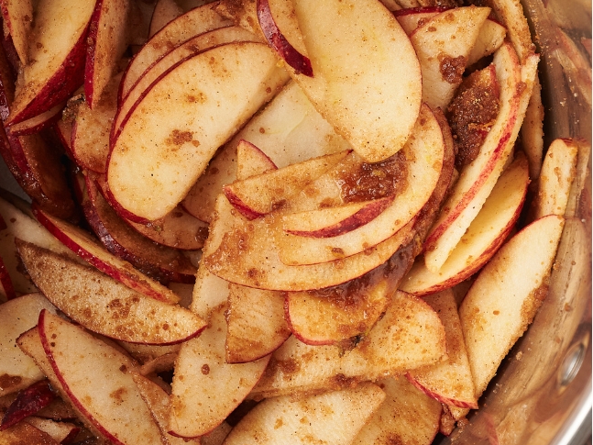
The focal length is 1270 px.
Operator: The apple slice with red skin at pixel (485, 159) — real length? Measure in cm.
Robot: 7.0
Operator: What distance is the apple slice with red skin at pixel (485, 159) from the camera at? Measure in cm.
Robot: 36.6
